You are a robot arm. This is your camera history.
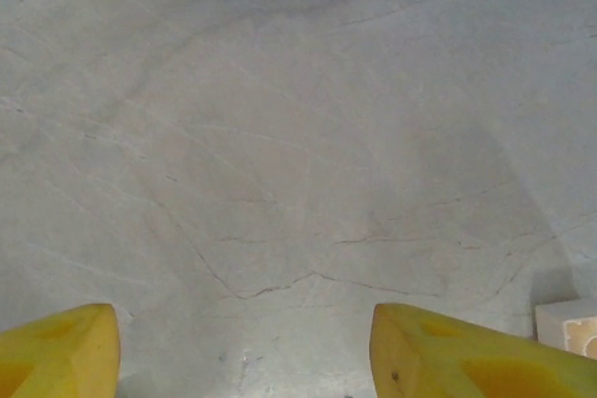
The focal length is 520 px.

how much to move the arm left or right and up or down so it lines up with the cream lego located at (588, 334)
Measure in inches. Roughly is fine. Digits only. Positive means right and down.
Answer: 6, 4
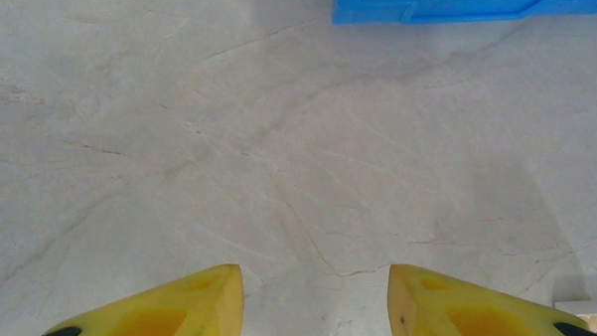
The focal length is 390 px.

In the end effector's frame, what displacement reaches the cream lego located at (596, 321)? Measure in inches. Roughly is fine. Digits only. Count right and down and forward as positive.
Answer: 7, 5, 3
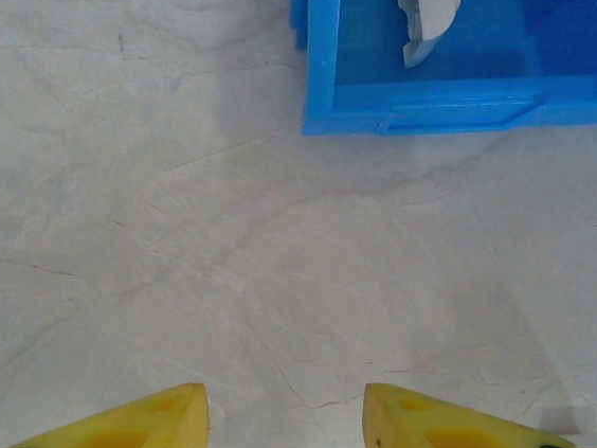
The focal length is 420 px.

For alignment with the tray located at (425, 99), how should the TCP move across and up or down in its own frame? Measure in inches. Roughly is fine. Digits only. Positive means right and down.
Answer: 3, -2
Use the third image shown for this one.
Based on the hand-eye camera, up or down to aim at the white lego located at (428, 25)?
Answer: up
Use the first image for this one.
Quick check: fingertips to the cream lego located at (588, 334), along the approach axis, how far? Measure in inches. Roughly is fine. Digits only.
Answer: 4
